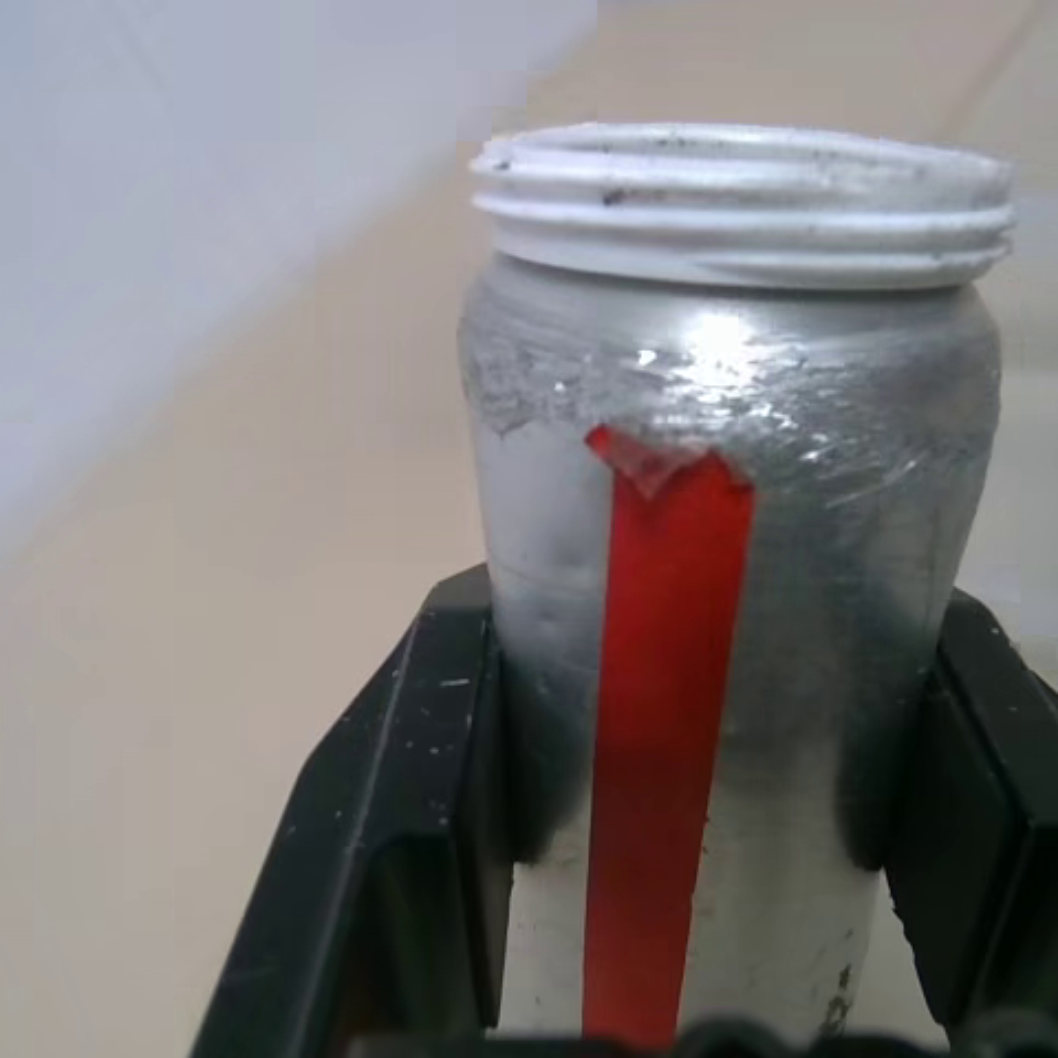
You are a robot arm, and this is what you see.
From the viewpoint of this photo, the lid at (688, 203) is 5.7 cm away.
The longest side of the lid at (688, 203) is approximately 3.9 cm.
